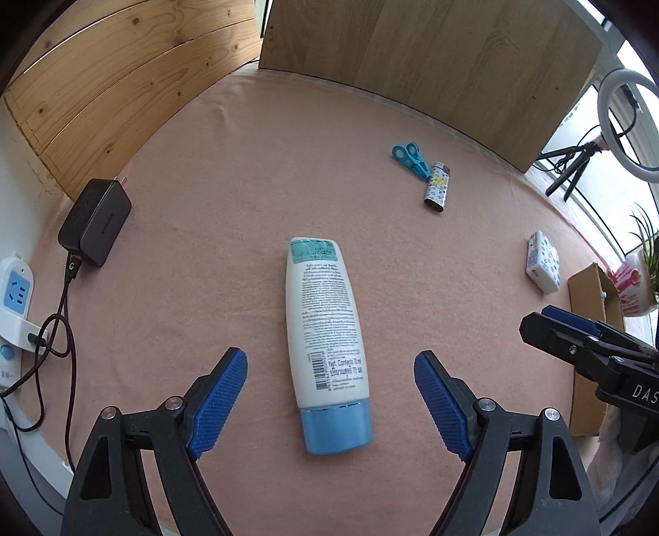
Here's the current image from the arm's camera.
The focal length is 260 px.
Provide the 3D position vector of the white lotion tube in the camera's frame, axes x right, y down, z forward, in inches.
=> (-0.1, 1.1, 6.0)
